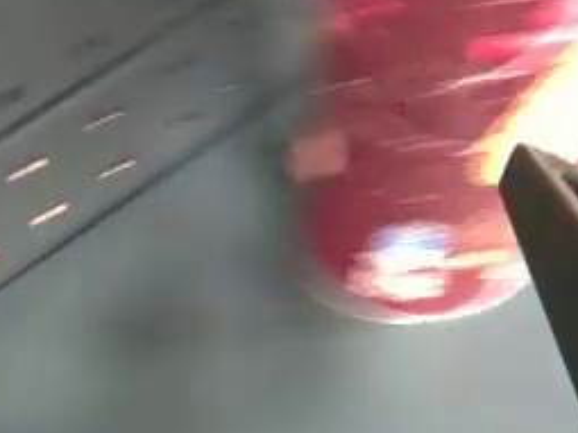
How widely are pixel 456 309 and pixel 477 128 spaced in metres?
0.064

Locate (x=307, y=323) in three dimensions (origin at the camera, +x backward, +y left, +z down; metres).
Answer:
(-0.209, -0.004, 0.029)

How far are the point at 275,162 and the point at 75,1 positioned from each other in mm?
94

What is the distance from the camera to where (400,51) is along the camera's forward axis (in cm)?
14.6

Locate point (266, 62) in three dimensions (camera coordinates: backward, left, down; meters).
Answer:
(-0.233, 0.008, -0.048)

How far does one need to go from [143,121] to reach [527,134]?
10.1 cm

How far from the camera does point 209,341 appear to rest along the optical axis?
205 millimetres

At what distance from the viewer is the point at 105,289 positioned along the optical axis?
212 millimetres

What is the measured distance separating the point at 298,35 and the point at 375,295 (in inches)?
3.36

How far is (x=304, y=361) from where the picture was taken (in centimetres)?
20.4

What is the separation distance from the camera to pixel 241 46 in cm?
21.7

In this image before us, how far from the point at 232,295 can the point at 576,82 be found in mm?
105

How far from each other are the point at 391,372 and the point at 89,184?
0.097 metres

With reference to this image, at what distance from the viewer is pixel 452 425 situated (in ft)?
0.646

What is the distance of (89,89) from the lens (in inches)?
7.17

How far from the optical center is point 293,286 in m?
0.215

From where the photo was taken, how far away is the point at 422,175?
0.170 meters

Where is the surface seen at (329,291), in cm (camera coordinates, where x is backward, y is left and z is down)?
(-21.4, -1.1, 2.1)
